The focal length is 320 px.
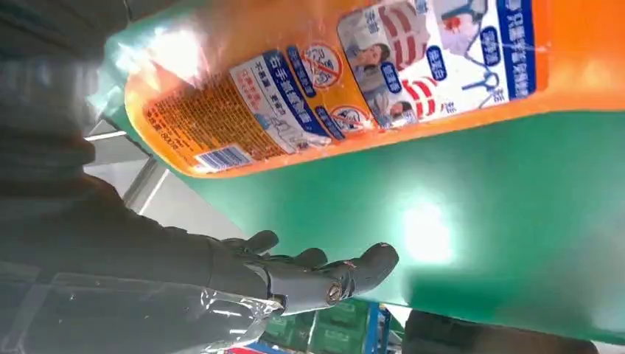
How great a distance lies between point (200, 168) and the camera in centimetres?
14.9

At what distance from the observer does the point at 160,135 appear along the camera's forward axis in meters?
0.141

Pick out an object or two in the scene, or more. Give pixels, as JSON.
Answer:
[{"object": "labelled orange bottle", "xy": [384, 82]}]

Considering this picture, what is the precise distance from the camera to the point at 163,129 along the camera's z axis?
0.453 feet
